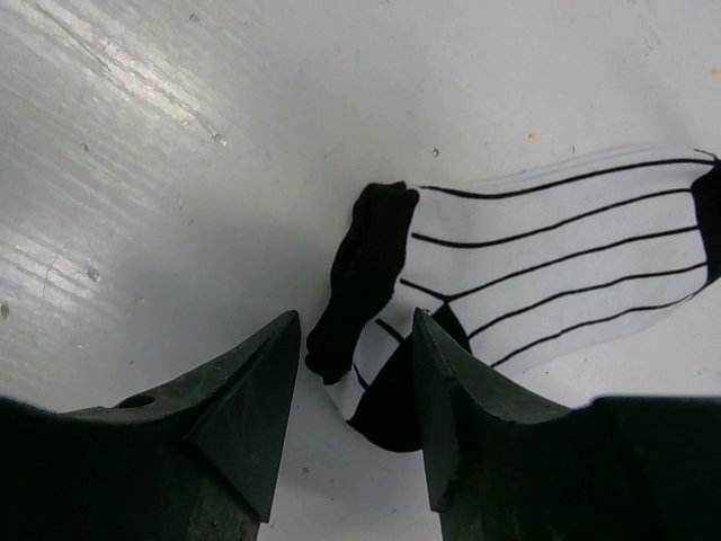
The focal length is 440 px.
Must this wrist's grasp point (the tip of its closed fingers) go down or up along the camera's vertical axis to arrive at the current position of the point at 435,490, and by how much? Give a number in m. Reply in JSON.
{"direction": "down", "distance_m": 0.025}

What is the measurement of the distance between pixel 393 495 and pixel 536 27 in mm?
192

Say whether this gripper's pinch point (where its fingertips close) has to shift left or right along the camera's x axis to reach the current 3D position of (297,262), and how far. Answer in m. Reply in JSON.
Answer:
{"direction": "left", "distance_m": 0.019}

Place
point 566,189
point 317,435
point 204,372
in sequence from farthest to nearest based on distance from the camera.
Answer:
point 566,189, point 317,435, point 204,372

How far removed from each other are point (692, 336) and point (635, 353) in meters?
0.040

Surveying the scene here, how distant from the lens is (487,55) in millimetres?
162

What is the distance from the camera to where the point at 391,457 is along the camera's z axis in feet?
0.572

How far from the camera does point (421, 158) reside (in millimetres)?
160

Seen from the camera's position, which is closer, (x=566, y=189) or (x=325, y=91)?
(x=325, y=91)

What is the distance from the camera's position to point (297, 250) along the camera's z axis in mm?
149

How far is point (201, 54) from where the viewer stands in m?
0.130

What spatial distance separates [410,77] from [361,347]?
3.80 inches

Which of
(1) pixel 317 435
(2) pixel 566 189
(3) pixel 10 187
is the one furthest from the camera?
(2) pixel 566 189

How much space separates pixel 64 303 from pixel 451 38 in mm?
152

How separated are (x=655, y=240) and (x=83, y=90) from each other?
22.9 cm

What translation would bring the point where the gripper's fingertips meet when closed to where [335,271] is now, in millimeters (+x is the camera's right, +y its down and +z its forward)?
(-7, -17, 4)

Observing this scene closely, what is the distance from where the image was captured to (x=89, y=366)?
0.133 metres

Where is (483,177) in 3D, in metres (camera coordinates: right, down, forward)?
(0.044, -0.035, 0.170)

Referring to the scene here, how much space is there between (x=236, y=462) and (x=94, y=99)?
0.350 ft

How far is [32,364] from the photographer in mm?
127

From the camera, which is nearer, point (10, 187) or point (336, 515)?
point (10, 187)

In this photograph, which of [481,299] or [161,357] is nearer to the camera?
[161,357]

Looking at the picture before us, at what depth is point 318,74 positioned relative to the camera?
5.62 inches

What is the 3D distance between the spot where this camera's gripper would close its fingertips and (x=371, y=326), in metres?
0.012

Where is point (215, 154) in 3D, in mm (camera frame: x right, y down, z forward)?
(-47, -35, 136)

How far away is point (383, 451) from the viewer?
0.173 meters

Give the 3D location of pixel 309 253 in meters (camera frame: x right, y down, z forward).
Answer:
(-0.021, -0.005, 0.151)
